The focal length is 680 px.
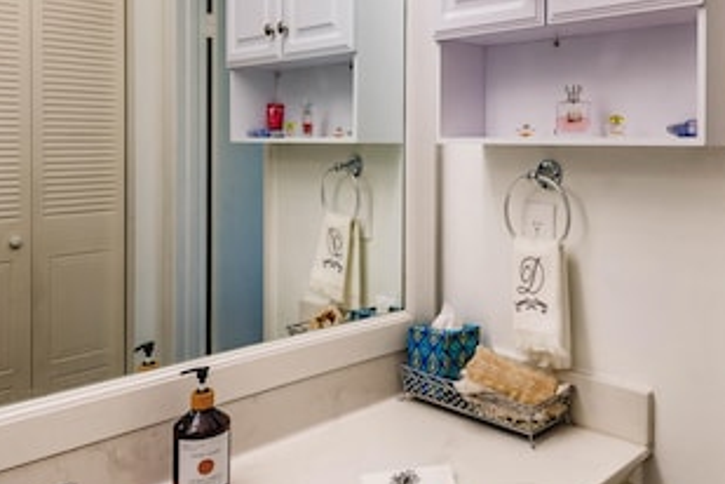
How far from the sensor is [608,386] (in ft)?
4.22

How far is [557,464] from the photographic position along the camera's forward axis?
1190 mm

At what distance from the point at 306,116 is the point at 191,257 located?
0.37 metres

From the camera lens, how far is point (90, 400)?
1.16 meters

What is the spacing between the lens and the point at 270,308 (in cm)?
142

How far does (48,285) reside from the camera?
117cm

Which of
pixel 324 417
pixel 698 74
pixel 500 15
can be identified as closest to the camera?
pixel 698 74

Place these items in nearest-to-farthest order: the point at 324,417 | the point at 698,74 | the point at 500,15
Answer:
the point at 698,74, the point at 500,15, the point at 324,417

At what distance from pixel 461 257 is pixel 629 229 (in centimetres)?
44

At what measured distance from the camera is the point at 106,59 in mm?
1156

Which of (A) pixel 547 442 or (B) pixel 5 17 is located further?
(A) pixel 547 442

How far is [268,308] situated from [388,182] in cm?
38

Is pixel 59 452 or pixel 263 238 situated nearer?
pixel 59 452

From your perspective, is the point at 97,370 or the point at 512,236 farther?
the point at 512,236

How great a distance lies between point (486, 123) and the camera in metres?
1.46

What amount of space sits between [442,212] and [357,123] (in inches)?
11.6

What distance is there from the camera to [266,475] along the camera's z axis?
1.24 m

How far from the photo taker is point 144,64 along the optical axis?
119 centimetres

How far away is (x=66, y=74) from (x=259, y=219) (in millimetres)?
446

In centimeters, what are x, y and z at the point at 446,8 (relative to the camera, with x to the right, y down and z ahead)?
(17, -46, 129)

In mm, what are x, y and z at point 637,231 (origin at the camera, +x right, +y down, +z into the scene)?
(521, -18, 1227)

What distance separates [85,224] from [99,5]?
344mm

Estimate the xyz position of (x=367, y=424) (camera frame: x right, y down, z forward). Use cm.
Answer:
(2, 35, 143)
